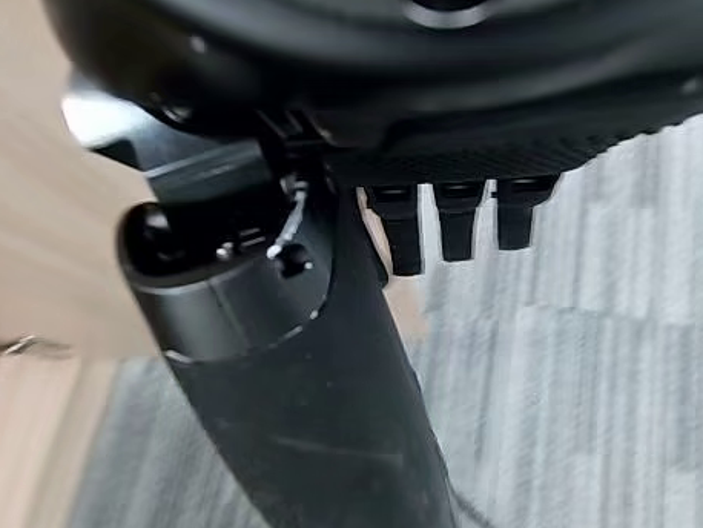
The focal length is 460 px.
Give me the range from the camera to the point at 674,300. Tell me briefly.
About 557 mm from the camera.
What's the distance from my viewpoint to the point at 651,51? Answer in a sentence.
I'd say 50 mm.
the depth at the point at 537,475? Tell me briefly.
About 515 mm from the camera.
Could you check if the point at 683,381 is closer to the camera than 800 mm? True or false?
true
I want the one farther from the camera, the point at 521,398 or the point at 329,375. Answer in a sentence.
The point at 521,398 is more distant.
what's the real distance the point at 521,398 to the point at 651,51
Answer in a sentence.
They're about 563 mm apart.
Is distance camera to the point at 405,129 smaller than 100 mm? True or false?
true
